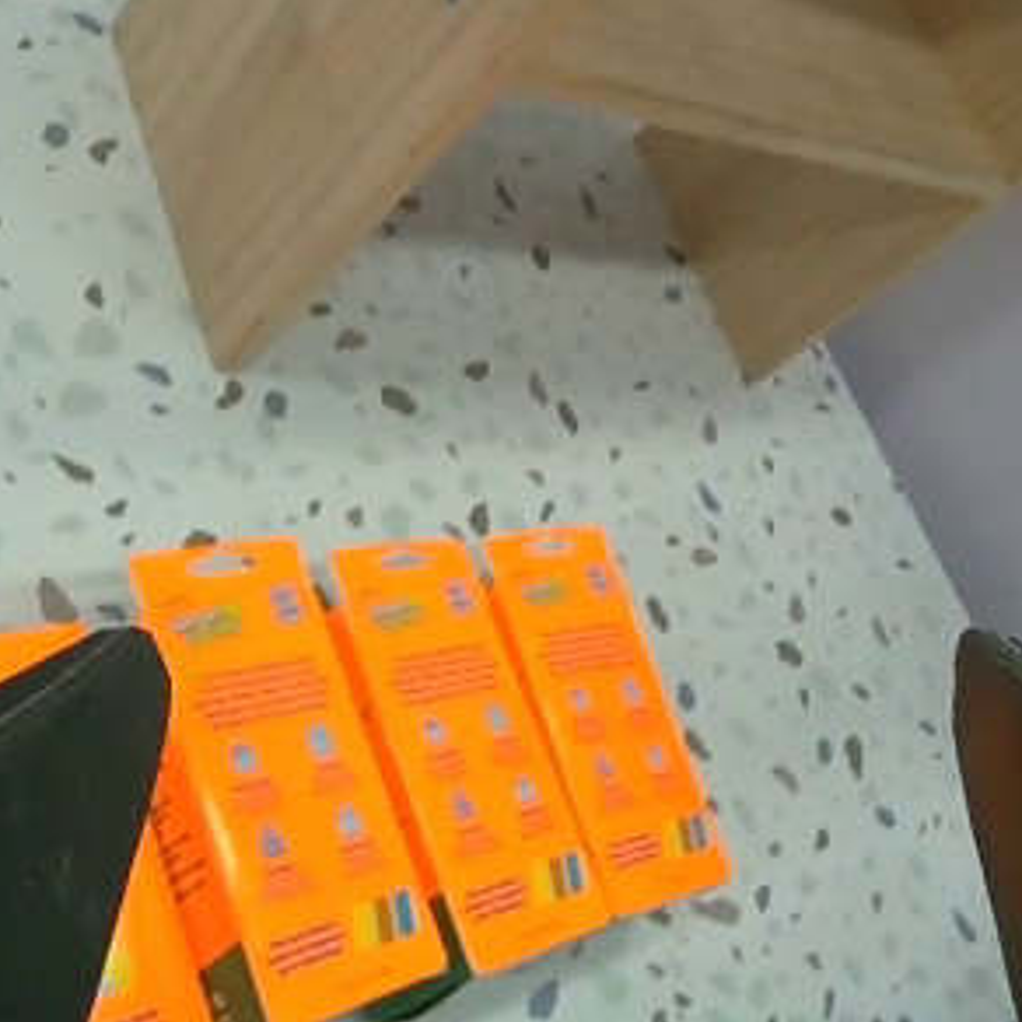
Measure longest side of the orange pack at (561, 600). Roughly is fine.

160 mm

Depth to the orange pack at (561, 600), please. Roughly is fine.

577 mm

